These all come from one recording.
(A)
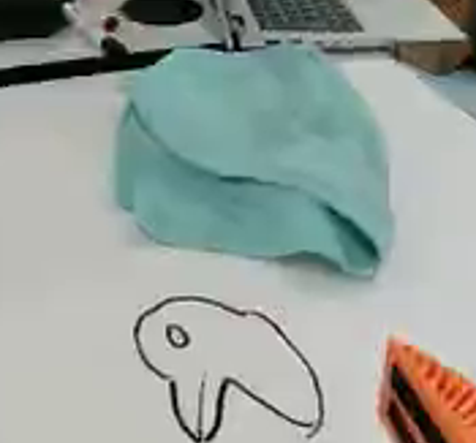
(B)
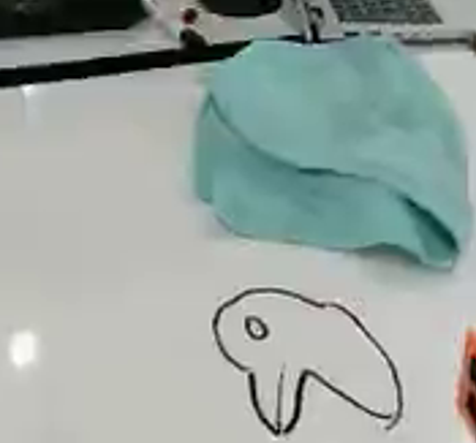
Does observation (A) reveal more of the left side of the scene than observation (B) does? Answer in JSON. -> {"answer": "no"}
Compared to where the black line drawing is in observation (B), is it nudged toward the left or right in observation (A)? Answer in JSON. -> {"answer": "left"}
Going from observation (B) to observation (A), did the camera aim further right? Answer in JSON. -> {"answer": "yes"}
